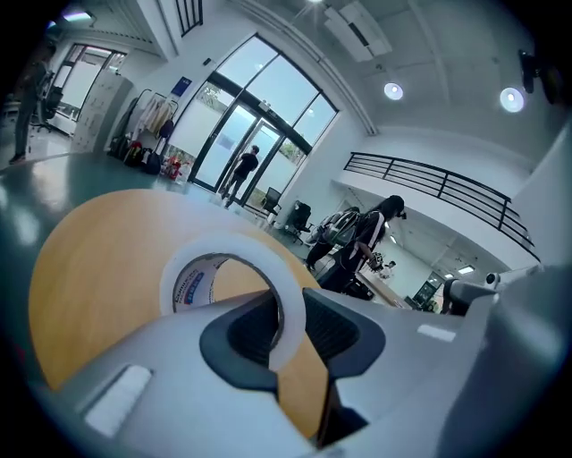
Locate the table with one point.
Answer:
[80,267]

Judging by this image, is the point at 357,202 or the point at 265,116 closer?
the point at 265,116

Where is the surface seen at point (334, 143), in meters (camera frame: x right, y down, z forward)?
(1.457, -2.554, 3.645)

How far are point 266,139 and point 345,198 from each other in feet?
11.315

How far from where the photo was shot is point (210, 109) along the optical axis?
2.258 meters

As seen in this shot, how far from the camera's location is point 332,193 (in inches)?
176.11

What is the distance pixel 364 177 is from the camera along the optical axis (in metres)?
3.424

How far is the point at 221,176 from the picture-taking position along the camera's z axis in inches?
124.02

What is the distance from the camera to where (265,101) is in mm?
2654

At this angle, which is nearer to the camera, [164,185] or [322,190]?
[164,185]

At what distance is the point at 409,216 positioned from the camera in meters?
2.730

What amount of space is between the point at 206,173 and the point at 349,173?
13.503ft

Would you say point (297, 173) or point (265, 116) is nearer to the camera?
point (265, 116)

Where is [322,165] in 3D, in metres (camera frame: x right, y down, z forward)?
(1.063, -1.876, 3.837)

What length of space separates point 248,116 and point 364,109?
339.1 cm

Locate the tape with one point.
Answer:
(235,247)

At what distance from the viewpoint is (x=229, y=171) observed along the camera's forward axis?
124.87 inches

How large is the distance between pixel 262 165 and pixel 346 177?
2572 millimetres

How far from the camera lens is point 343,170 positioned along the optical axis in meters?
4.071
